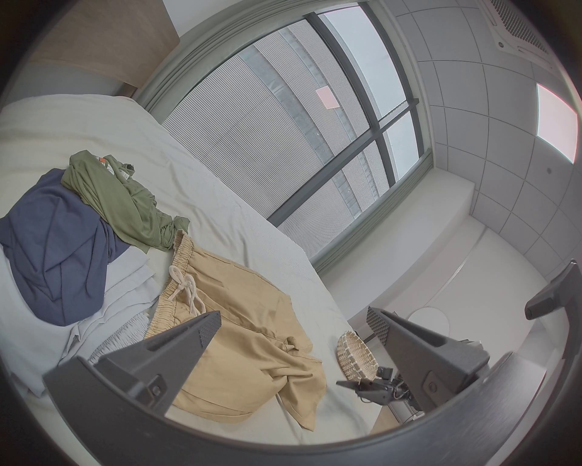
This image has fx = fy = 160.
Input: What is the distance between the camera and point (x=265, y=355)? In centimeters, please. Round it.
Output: Approximately 25 cm
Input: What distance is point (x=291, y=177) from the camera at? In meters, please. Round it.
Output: Approximately 1.58 m
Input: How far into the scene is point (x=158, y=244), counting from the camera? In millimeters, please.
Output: Approximately 267 mm
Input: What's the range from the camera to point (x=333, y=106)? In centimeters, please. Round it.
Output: Approximately 129 cm
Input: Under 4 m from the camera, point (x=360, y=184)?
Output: Yes
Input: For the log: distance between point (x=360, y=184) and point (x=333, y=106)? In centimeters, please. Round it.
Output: Approximately 97 cm
